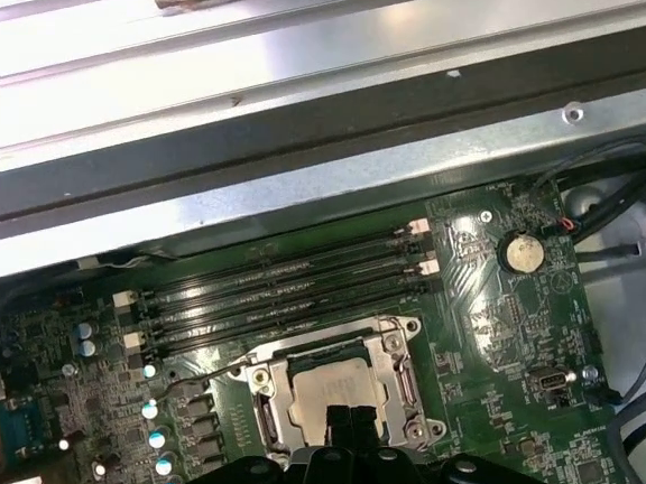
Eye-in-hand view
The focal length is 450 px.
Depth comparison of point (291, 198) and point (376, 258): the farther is point (376, 258).
